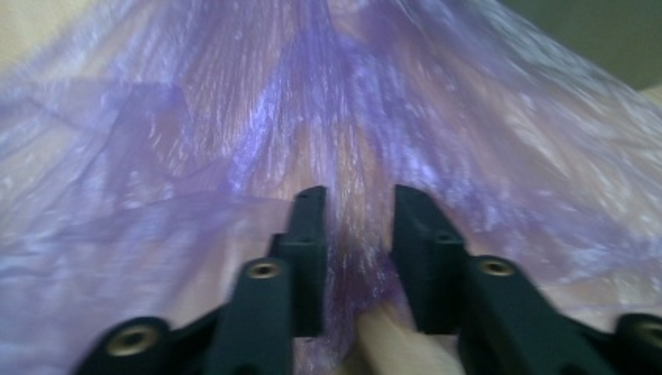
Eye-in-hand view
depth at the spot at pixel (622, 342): 57 mm
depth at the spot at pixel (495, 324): 57 mm
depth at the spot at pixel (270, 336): 53 mm
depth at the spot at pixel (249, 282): 66 mm
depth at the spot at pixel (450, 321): 77 mm
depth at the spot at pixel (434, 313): 77 mm
